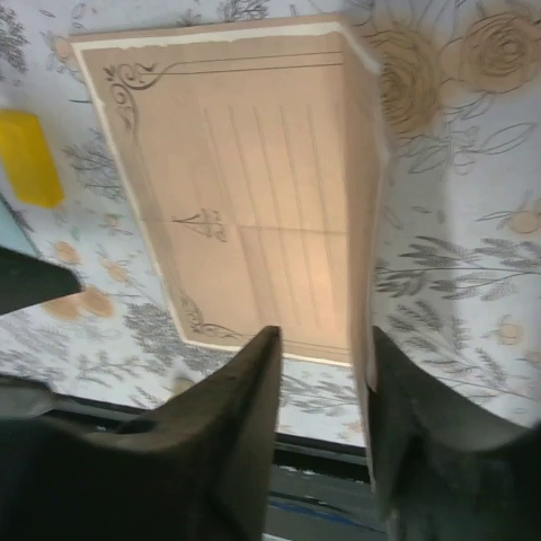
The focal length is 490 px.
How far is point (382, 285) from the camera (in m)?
0.24
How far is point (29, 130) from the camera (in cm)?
25.1
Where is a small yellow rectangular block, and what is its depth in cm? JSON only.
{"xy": [11, 124], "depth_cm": 24.6}
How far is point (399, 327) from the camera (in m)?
0.26
